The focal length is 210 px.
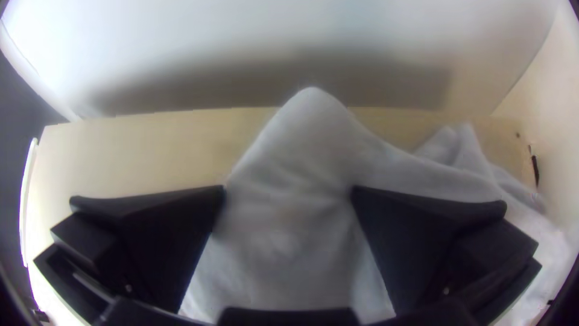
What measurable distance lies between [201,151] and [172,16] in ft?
0.975

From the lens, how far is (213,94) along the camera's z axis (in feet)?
1.625

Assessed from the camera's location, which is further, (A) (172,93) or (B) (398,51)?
(A) (172,93)

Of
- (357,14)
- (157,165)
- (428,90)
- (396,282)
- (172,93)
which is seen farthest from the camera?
(172,93)

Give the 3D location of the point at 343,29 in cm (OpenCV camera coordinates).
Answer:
(8.7, -17.7, 29.7)

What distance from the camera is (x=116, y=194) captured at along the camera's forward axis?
0.153m

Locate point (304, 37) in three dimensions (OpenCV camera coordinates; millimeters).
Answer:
(25, -171, 323)

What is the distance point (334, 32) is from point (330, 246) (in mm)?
313

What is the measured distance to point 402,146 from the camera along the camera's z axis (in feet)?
0.442

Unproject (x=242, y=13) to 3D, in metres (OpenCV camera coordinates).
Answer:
(-0.076, -0.201, 0.285)

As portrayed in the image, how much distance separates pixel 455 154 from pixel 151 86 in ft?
2.108

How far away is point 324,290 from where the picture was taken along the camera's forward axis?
0.092m

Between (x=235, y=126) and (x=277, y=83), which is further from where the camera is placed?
(x=277, y=83)

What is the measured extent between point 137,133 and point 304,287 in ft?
0.702

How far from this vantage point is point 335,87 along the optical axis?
429 millimetres

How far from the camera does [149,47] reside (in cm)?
34.8

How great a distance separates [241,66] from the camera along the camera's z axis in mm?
402

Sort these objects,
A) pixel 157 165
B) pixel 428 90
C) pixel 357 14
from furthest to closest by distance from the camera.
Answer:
1. pixel 428 90
2. pixel 357 14
3. pixel 157 165

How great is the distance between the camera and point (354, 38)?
30.9 cm

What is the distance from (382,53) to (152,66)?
510 millimetres

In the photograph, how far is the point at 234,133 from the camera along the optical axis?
161 mm

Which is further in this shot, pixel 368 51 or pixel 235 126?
pixel 368 51

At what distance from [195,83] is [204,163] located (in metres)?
0.384
